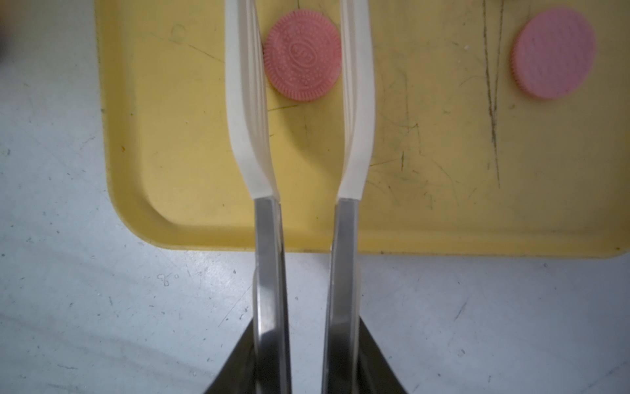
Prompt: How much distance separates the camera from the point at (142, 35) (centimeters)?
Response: I'd say 11.8 cm.

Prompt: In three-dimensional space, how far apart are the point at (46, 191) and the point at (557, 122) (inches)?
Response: The distance is about 11.9 in.

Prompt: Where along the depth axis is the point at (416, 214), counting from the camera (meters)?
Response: Its depth is about 0.133 m.

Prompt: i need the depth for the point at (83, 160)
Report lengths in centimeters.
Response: I'd estimate 12.8 cm.

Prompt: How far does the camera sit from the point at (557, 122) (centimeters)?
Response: Looks like 12.9 cm.

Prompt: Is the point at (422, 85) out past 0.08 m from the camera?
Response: yes

